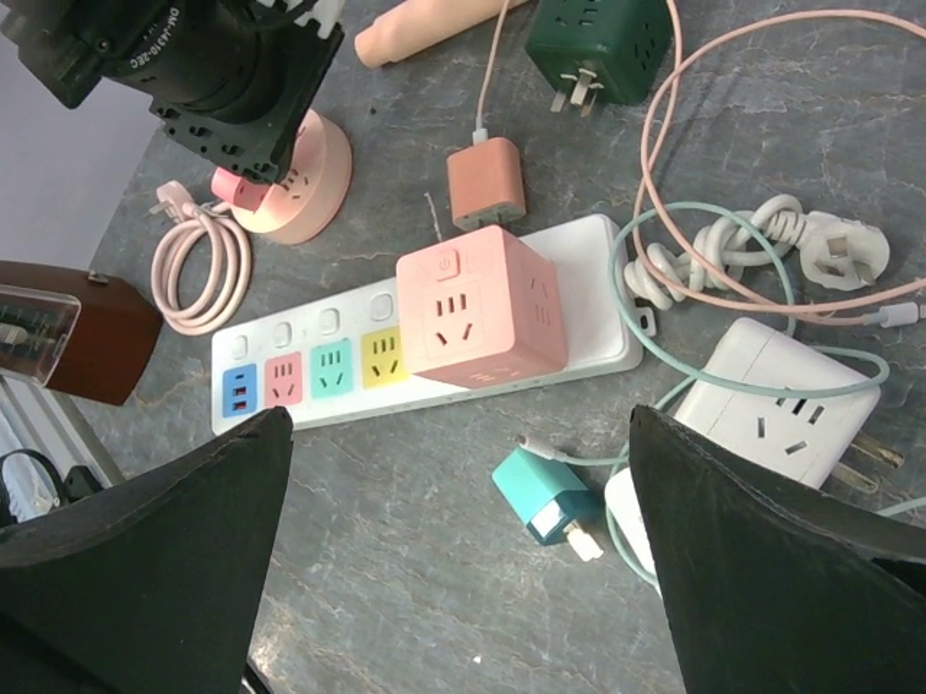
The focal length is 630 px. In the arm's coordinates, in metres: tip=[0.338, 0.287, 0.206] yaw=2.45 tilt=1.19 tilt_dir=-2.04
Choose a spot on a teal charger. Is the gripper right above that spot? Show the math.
Teal charger: pixel (550, 499)
Where the gripper would land: (654, 466)
Gap right in the picture ≈ -0.041 m
Gap up in the picture ≈ -0.017 m
Picture right, in the arm's axes = (cos(yaw), sin(yaw)) = (cos(2.45), sin(2.45)) = (-0.770, 0.638)
Picture up, in the arm's axes = (-sin(yaw), cos(yaw)) = (-0.638, -0.770)
Move = gap right * picture right + gap up * picture up = -0.041 * (-0.770, 0.638) + (-0.017) * (-0.638, -0.770) = (0.042, -0.013) m
Target = tip + move = (0.338, 0.287) + (0.042, -0.013) = (0.380, 0.274) m
Length of the move = sqrt(0.042^2 + (-0.013)^2) = 0.044 m
Lined up (within 0.02 m)? 0.044 >= 0.02, so no
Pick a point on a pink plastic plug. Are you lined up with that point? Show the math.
Pink plastic plug: pixel (482, 331)
Where the gripper would land: (654, 466)
Gap right in the picture ≈ -0.049 m
Gap up in the picture ≈ 0.054 m
Picture right, in the arm's axes = (cos(yaw), sin(yaw)) = (cos(2.45), sin(2.45)) = (-0.770, 0.638)
Picture up, in the arm's axes = (-sin(yaw), cos(yaw)) = (-0.638, -0.770)
Move = gap right * picture right + gap up * picture up = -0.049 * (-0.770, 0.638) + 0.054 * (-0.638, -0.770) = (0.003, -0.073) m
Target = tip + move = (0.338, 0.287) + (0.003, -0.073) = (0.341, 0.214) m
Length of the move = sqrt(0.003^2 + (-0.073)^2) = 0.073 m
Lined up (within 0.02 m)? 0.073 >= 0.02, so no
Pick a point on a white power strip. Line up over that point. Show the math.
White power strip: pixel (311, 360)
Where the gripper would land: (654, 466)
Gap right in the picture ≈ -0.205 m
Gap up in the picture ≈ 0.072 m
Picture right, in the arm's axes = (cos(yaw), sin(yaw)) = (cos(2.45), sin(2.45)) = (-0.770, 0.638)
Picture up, in the arm's axes = (-sin(yaw), cos(yaw)) = (-0.638, -0.770)
Move = gap right * picture right + gap up * picture up = -0.205 * (-0.770, 0.638) + 0.072 * (-0.638, -0.770) = (0.112, -0.186) m
Target = tip + move = (0.338, 0.287) + (0.112, -0.186) = (0.450, 0.101) m
Length of the move = sqrt(0.112^2 + (-0.186)^2) = 0.217 m
Lined up before the move (within 0.02 m)? 0.217 >= 0.02, so no
